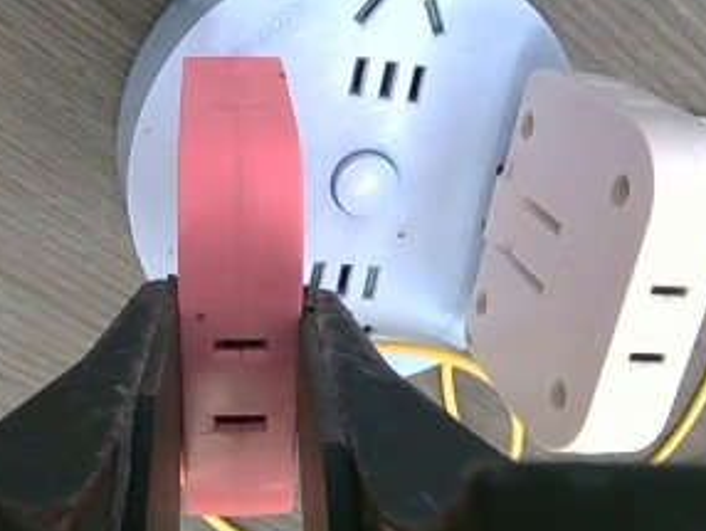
Q1. Suppose a caption reads 'the pink power strip appears on the right side of the white cube plug adapter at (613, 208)'. Is the caption in error?
A1. yes

Q2. Suppose two grippers wait at opposite side edges of the image. Which one, right or left, has the shorter reach to the pink power strip?
A2. left

